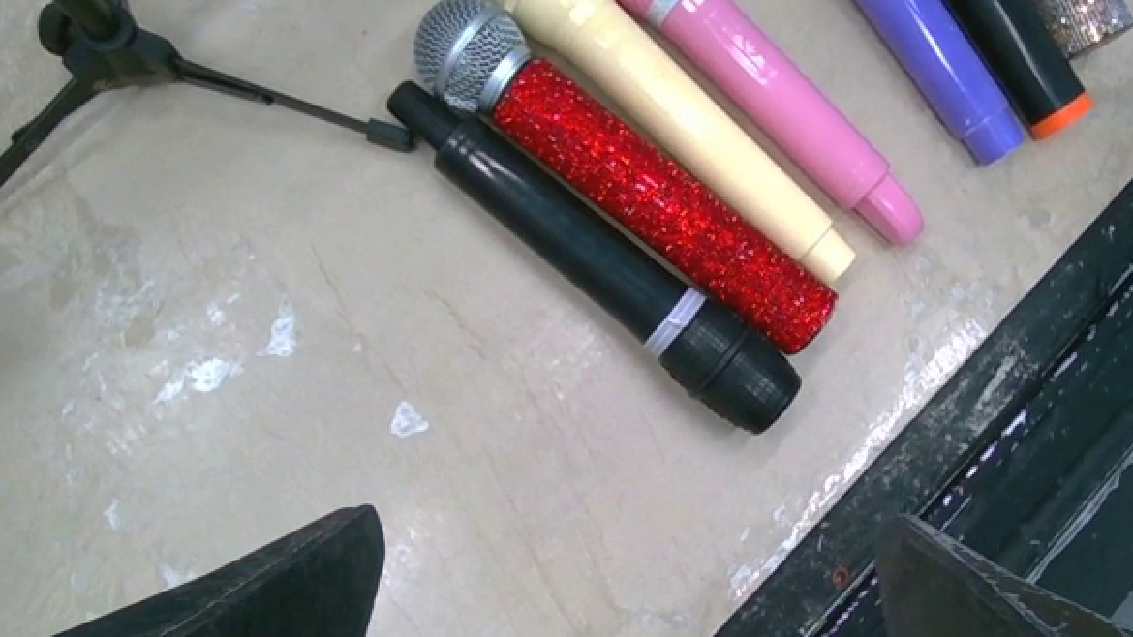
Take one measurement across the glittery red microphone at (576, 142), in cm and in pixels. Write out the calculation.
Physical size ~ 22.8 cm
Opposite edges: (426, 15), (810, 340)
Apparent size = sqrt((810 - 426)**2 + (340 - 15)**2) = 503 px
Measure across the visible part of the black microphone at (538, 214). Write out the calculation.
Physical size ~ 23.3 cm
Opposite edges: (391, 97), (783, 410)
Apparent size = sqrt((783 - 391)**2 + (410 - 97)**2) = 502 px
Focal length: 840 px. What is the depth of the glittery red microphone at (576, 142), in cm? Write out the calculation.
Depth = focal length * physical size / apparent size = 840 * 22.8 / 503 = 38.1 cm
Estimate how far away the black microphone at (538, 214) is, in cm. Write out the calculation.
Depth = focal length * physical size / apparent size = 840 * 23.3 / 502 = 39.0 cm
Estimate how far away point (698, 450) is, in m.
0.420
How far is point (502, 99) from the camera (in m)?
0.378
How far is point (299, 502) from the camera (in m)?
0.384
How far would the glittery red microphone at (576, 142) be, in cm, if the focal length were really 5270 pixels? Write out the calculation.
Depth = focal length * physical size / apparent size = 5270 * 22.8 / 503 = 238.9 cm
